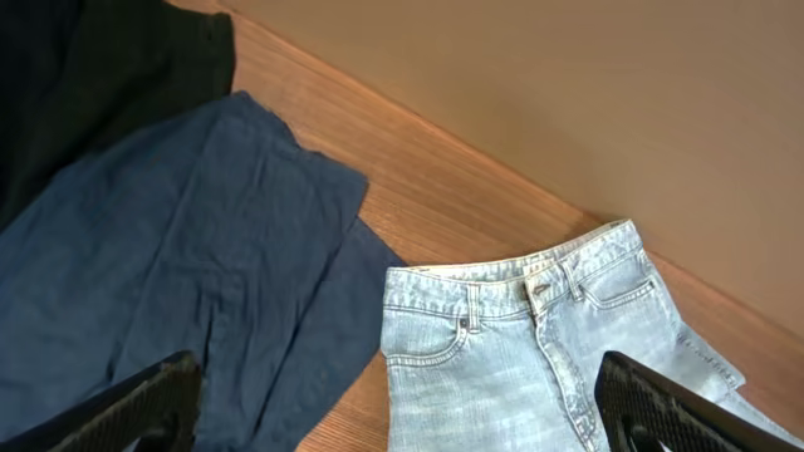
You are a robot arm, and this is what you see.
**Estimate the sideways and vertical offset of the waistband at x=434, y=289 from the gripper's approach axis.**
1.3in to the right / 6.9in down

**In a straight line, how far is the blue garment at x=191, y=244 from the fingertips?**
11.8in

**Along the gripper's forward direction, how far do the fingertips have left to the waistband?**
11.3in

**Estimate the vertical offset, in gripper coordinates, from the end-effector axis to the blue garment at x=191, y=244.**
3.5in down

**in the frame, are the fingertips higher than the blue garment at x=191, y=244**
no

